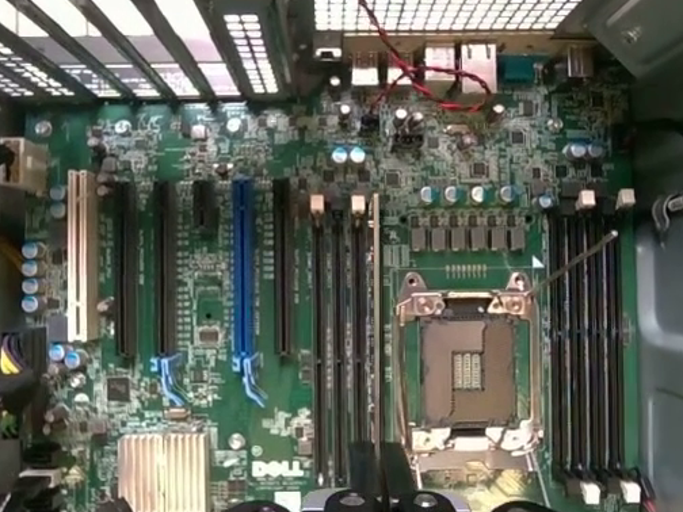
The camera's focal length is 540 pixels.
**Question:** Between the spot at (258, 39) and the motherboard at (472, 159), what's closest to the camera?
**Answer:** The spot at (258, 39).

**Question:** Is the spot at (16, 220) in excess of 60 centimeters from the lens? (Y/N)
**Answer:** N.

